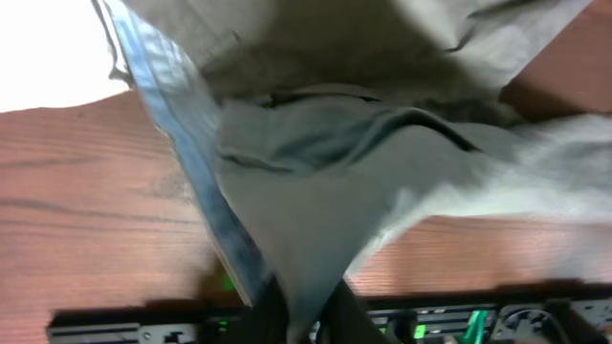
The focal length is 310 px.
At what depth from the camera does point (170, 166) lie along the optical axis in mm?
336

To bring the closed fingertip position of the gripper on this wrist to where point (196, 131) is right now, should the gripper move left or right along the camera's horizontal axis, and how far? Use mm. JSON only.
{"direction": "left", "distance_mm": 111}

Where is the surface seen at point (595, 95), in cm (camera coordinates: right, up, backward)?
(35.9, 9.7, -38.5)

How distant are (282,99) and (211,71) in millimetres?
74

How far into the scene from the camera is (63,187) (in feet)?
1.070

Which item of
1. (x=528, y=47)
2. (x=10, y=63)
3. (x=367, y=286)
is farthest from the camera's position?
(x=367, y=286)

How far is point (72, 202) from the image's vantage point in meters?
0.333

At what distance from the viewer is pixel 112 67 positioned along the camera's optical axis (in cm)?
28.0

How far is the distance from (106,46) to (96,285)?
0.916 feet

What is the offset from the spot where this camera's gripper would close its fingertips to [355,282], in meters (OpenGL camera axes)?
(0.066, -0.119, -0.336)

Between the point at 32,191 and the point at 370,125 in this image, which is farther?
the point at 32,191

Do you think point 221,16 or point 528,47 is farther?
point 528,47

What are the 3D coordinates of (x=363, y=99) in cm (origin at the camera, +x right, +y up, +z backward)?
(5.6, 7.4, -31.7)

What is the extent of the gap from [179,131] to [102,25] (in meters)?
0.109

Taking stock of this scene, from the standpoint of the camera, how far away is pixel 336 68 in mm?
317

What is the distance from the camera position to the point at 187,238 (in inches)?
14.54

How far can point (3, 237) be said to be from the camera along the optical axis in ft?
1.100

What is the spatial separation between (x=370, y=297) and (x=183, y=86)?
368 millimetres

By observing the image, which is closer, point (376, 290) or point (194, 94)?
point (194, 94)

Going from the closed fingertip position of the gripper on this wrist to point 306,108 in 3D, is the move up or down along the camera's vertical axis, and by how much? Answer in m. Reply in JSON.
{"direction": "up", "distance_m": 0.095}

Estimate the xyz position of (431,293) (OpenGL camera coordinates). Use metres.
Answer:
(0.184, -0.181, -0.462)

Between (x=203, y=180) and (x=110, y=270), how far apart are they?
17.3 centimetres

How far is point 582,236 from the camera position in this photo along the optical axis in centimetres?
46.7

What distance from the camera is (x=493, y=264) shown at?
1.508 ft

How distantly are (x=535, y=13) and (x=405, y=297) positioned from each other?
0.381m

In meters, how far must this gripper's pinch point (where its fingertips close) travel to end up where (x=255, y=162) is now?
0.194

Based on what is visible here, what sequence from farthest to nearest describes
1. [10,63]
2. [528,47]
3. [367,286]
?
1. [367,286]
2. [528,47]
3. [10,63]
